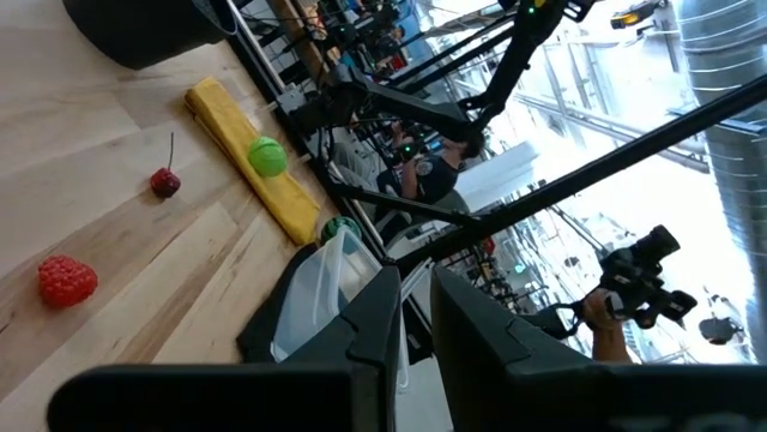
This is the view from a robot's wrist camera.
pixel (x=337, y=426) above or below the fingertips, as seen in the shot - below
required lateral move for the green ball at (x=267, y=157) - left
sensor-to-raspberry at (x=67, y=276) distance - 7.9in
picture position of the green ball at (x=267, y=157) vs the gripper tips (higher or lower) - higher
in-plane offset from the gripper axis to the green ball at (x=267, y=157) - left 6.4in, then down 1.5in
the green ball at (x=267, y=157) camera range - 19.4in
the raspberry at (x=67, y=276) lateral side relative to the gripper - left
